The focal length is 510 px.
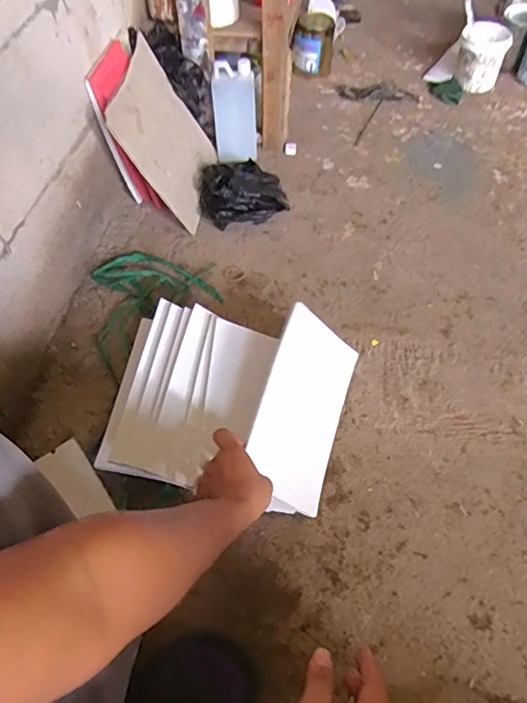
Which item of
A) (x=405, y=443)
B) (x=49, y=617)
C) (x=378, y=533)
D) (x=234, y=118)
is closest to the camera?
(x=49, y=617)

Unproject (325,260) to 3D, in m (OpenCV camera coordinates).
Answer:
(0.124, -0.183, 1.028)

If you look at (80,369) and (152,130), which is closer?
(80,369)

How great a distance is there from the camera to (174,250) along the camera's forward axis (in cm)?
104.8

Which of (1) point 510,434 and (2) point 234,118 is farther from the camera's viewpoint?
(2) point 234,118

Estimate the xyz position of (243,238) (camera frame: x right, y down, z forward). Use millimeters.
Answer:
(-42, -235, 1059)

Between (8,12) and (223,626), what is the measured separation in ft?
2.859

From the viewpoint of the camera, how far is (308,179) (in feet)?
3.808

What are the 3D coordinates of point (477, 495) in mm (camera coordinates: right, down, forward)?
(317, 214, 758)

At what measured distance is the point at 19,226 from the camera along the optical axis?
0.786 meters

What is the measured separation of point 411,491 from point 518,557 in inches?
6.43

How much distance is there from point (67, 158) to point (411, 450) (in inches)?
29.93

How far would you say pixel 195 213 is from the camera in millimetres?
1090

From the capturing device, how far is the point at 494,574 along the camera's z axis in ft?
2.288

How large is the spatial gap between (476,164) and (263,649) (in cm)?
108.4

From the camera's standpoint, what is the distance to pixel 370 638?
25.82 inches

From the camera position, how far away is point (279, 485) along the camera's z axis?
712 millimetres

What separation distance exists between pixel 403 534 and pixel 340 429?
0.592 ft

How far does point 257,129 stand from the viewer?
1170 mm

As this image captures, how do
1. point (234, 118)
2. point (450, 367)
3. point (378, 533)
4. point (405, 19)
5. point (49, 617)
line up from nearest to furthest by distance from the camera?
1. point (49, 617)
2. point (378, 533)
3. point (450, 367)
4. point (234, 118)
5. point (405, 19)

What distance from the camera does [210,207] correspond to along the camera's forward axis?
3.553 ft

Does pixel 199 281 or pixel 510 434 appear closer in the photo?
pixel 510 434

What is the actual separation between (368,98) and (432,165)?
29.7cm
